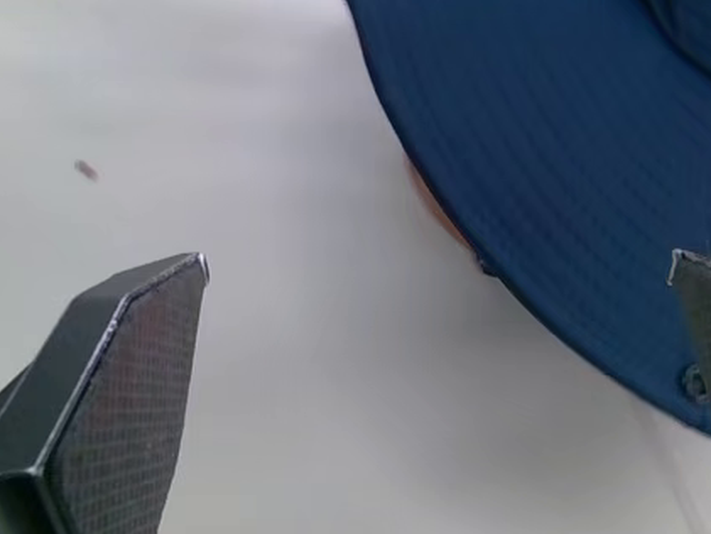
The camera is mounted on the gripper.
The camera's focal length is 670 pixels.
the depth at pixel (512, 230)? Measure in centimeters. Round it. Just the number.
17
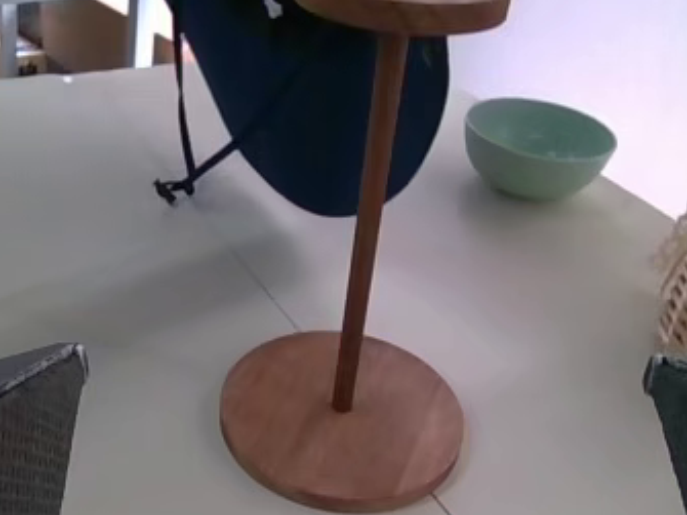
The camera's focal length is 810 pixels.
the depth at pixel (485, 501)? Measure in centimeters. Round it. Just the number.
42
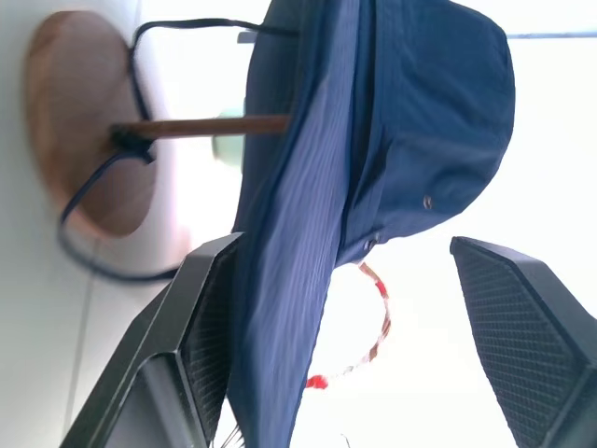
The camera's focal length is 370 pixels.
the depth at pixel (463, 282)? Measure in centimeters. Round it. Just the number.
10
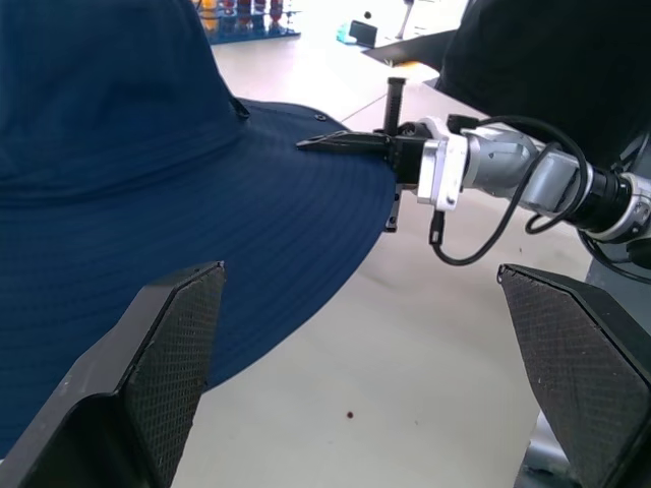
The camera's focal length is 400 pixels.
the depth at pixel (538, 333)? Measure in centimeters. Round it. Just the number.
9
